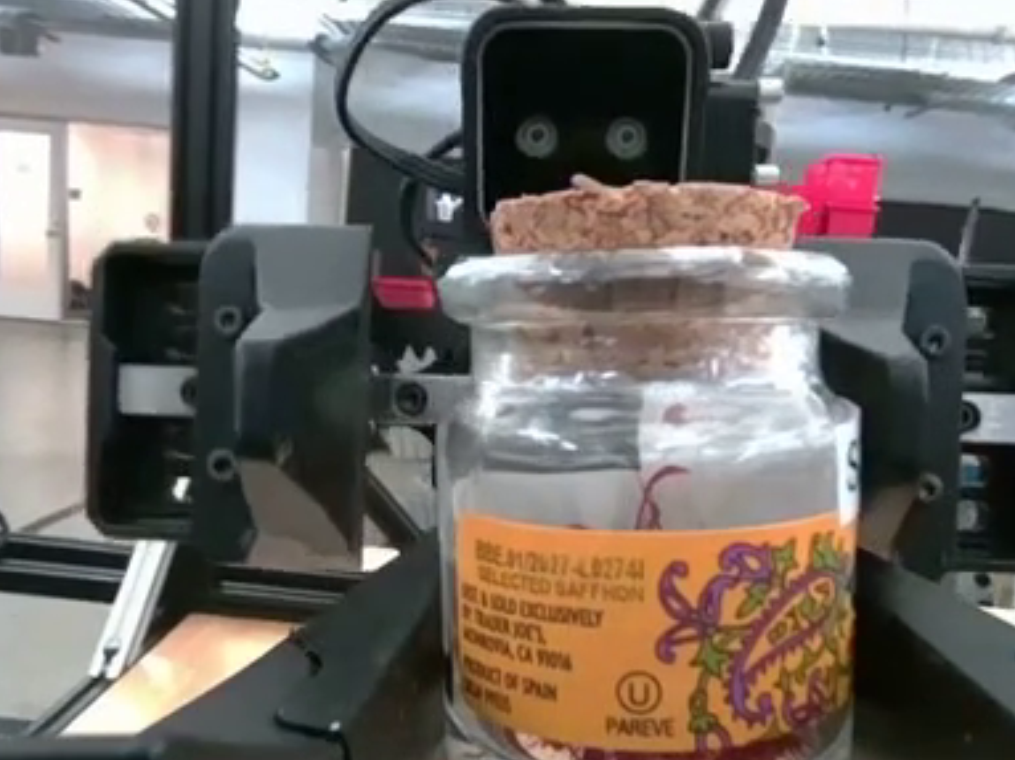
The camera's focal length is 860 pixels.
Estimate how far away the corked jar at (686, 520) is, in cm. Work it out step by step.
Physical span ≈ 3.9 cm
Opposite edges: (443, 520), (854, 520)
Span in the image = 854 − 443 = 411 px
Depth = focal length × physical span ÷ span in the image = 860 × 3.9 ÷ 411 = 8.2 cm
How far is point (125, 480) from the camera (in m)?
0.183
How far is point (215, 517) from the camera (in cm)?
15.8
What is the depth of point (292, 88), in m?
4.615
